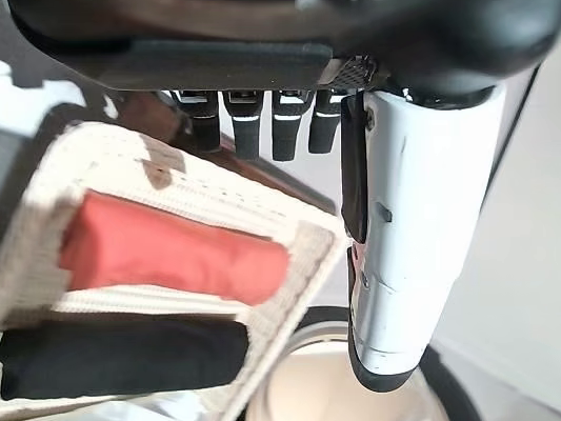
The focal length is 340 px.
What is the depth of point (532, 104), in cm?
153.2
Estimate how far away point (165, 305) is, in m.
0.34
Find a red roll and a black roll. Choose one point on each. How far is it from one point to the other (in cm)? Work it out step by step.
Red roll: at (172, 248), depth: about 29.3 cm
Black roll: at (124, 355), depth: about 30.0 cm
Gap in the image plane: about 10.5 cm
Depth gap = 30.0 - 29.3 = 0.7 cm
Straight-line distance = sqrt(gap in the image plane^2 + depth gap^2) = sqrt(10.5^2 + 0.7^2) = 10.5 cm
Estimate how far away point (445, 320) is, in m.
1.66
